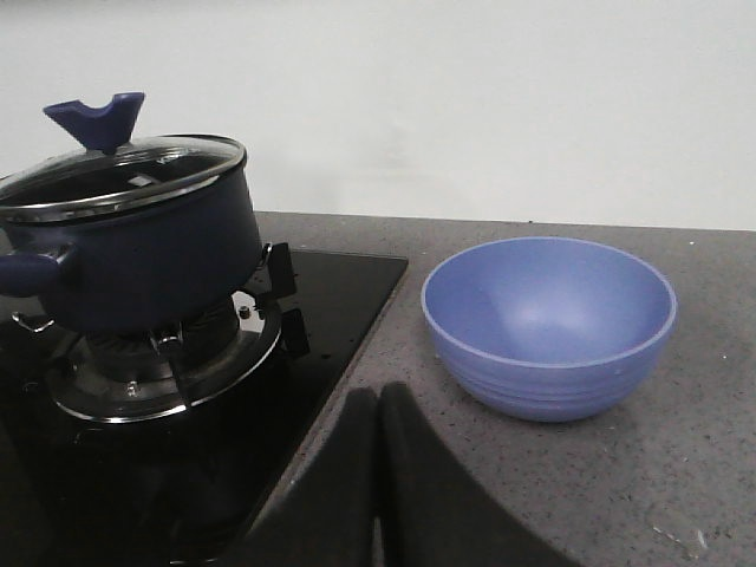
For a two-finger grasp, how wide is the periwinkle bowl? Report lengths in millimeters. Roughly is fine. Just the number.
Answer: 127
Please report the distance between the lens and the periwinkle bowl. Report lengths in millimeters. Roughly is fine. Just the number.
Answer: 416
